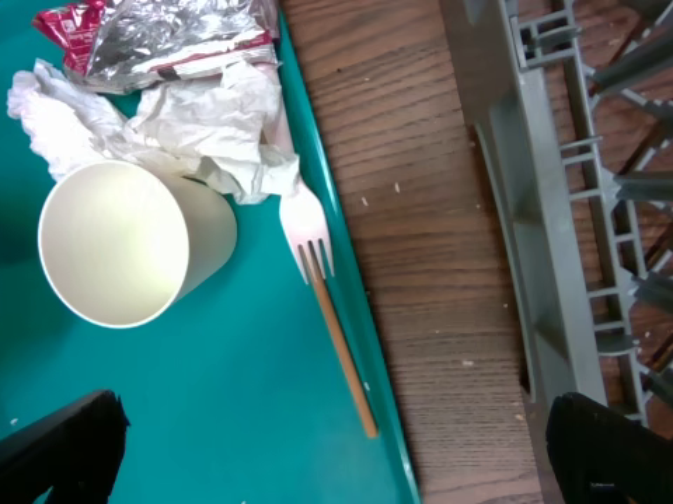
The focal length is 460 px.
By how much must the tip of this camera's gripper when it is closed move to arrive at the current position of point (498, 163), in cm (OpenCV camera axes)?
(7.2, -7.4, 10.7)

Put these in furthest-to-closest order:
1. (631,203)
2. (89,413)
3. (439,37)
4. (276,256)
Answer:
(276,256)
(439,37)
(631,203)
(89,413)

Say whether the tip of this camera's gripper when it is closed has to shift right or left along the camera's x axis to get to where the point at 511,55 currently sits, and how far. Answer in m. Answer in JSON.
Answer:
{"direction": "right", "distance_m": 0.059}

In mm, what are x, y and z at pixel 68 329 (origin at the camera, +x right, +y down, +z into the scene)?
(-186, 54, 314)

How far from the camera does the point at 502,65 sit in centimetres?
16.1

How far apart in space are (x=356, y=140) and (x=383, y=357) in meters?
0.13

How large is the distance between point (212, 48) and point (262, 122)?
48 millimetres

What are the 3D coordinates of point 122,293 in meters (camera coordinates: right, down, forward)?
(-0.109, 0.021, 0.232)

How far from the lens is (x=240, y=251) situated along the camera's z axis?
0.28 meters

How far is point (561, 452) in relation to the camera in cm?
9.1

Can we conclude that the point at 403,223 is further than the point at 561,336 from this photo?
Yes

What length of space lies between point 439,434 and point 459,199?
0.14 metres

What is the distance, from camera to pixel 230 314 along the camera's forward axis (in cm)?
28.9

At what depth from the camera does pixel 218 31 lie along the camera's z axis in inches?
9.38

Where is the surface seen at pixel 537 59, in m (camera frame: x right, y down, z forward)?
(0.099, -0.095, 0.223)

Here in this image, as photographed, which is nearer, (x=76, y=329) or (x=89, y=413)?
(x=89, y=413)

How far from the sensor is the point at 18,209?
1.009 ft

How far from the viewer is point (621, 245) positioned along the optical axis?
0.23m

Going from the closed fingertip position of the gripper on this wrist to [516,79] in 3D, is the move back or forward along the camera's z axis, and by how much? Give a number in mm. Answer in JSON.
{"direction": "forward", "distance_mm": 57}

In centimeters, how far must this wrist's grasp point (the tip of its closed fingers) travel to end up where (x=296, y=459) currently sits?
22.7

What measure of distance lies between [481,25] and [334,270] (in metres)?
0.15

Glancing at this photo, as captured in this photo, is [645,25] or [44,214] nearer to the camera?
[44,214]

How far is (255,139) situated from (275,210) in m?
0.06

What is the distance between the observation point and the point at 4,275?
1.041ft

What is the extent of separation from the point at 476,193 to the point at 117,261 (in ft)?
0.66

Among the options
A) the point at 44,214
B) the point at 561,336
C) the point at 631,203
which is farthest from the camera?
the point at 631,203

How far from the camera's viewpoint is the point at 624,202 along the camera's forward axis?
227 mm
